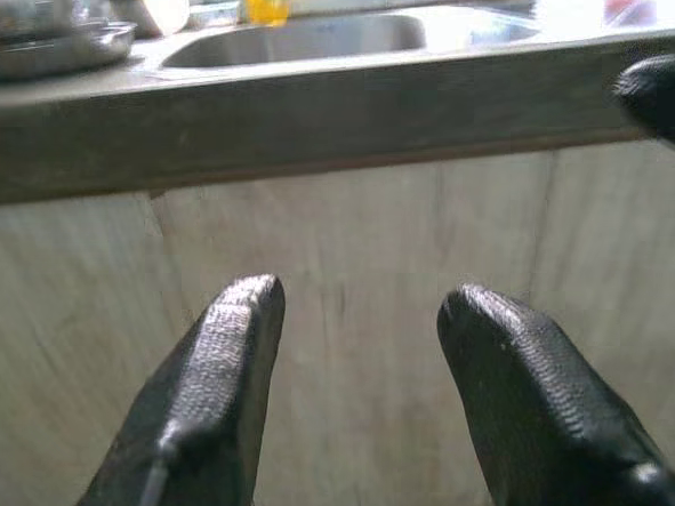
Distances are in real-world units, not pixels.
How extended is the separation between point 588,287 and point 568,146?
180 mm

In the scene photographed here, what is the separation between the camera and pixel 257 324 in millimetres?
74

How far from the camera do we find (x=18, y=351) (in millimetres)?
538

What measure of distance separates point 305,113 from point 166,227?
182 mm

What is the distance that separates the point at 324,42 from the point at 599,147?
1.783 feet

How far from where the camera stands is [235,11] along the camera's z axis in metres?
0.78

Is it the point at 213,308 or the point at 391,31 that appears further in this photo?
the point at 391,31

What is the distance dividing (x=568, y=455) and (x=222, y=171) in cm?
39.3

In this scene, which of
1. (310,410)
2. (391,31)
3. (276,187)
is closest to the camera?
(276,187)

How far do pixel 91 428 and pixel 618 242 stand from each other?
68.7 centimetres

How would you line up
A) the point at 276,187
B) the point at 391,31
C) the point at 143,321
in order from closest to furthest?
the point at 276,187 → the point at 143,321 → the point at 391,31

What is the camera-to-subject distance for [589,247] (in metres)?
0.49

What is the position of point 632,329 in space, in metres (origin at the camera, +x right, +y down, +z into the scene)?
(0.352, 0.092, 0.560)

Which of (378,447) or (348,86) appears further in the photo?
(378,447)

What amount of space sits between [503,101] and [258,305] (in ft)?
1.21

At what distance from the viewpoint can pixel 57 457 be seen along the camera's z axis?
66.0cm

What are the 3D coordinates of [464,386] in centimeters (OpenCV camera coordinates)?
(2.5, 2.6, 9.2)

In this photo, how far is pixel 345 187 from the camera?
438mm

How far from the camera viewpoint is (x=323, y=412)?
0.62m

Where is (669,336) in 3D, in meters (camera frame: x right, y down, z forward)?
(0.404, 0.102, 0.570)

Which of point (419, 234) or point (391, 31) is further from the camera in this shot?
point (391, 31)

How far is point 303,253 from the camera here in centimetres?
47.7

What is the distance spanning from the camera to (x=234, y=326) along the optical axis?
72 millimetres
